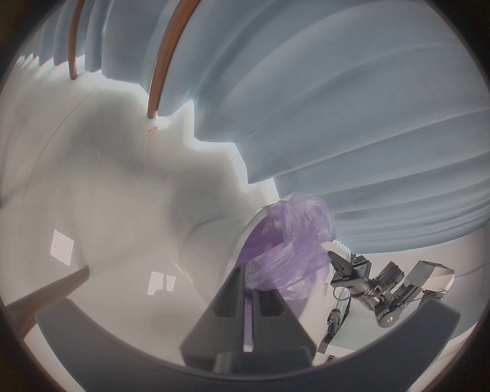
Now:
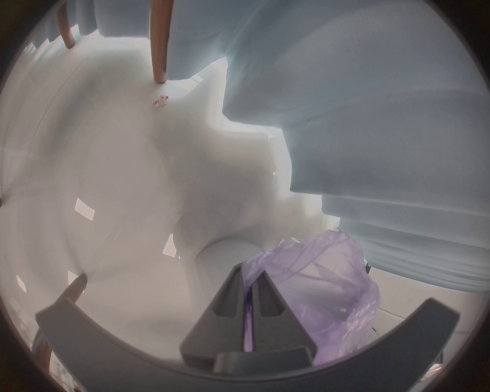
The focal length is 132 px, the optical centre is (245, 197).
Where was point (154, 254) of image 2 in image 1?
[152, 239]
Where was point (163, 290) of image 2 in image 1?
[160, 276]
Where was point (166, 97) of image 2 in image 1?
[156, 127]
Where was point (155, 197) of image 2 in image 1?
[153, 193]
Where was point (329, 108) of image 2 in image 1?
[259, 122]
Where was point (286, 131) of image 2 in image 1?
[238, 144]
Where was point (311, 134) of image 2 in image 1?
[252, 142]
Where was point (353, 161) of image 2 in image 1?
[279, 149]
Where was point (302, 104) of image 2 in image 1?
[242, 124]
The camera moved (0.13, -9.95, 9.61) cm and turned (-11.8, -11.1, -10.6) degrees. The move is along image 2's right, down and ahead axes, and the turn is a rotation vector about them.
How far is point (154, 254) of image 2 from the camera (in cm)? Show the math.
In image 1: (152, 239)
Lens distortion: too large to triangulate
Depth by eye: about 19.7 cm
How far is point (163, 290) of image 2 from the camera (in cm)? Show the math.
In image 1: (160, 276)
Lens distortion: too large to triangulate
Depth by eye: about 20.7 cm
